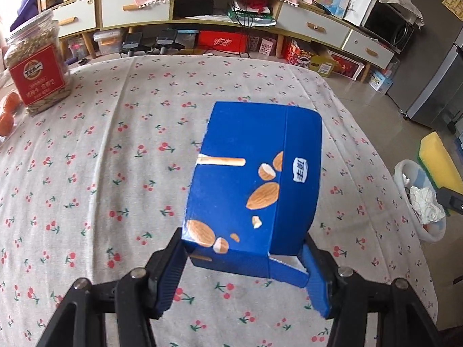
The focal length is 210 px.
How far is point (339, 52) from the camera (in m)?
1.086
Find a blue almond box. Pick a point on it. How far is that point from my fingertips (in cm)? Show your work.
Where the fingertips would meet: pixel (240, 234), depth ≈ 13.1 cm
Blue almond box: pixel (253, 193), depth ≈ 10.2 cm
Forward = object depth - fingertip depth = 10.2 - 13.1 = -2.9 cm
Right of the fingertips ≈ 0.7 cm
Down from the fingertips ≈ -2.8 cm
Total distance = sqrt(forward^2 + right^2 + down^2) = sqrt((-2.9)^2 + 0.7^2 + (-2.8)^2) = 4.1 cm
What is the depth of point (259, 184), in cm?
10.3
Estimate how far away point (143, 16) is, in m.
0.694
